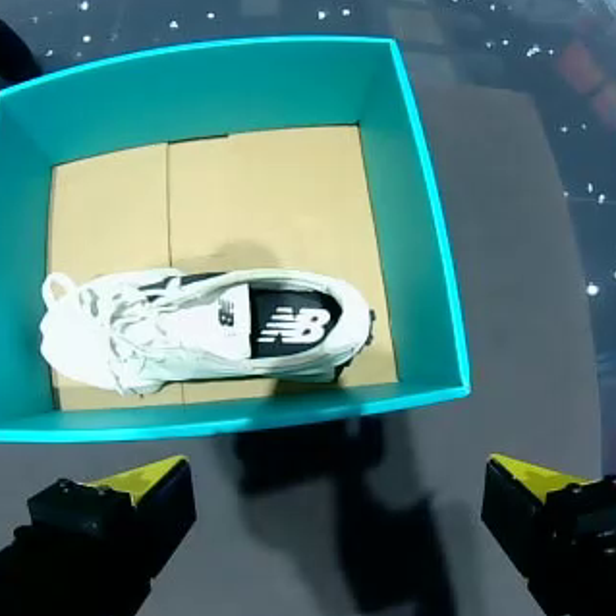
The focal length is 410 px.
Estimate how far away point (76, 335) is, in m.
0.290
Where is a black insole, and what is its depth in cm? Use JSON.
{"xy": [294, 321], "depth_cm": 33.9}
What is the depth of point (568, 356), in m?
0.449
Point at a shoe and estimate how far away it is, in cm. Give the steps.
Location: (130, 331)
Edges: (206, 275), (206, 379)
Apparent span = 379 − 275 = 104 px
Physical span ≈ 7.6 cm
Distance = focal length × physical span ÷ apparent span = 410 × 7.6 ÷ 104 = 30.0 cm
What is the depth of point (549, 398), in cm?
43.5
